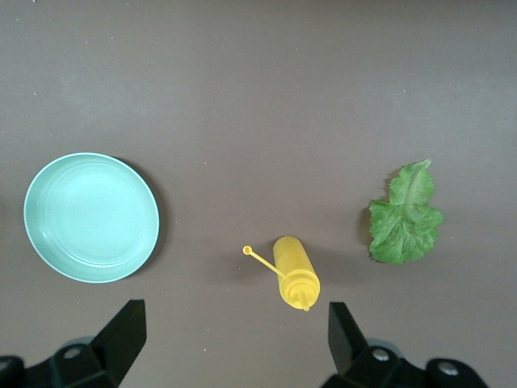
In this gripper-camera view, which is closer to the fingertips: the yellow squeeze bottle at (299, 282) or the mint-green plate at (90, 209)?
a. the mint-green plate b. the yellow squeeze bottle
b. the yellow squeeze bottle
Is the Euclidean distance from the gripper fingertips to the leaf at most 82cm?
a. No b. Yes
b. Yes
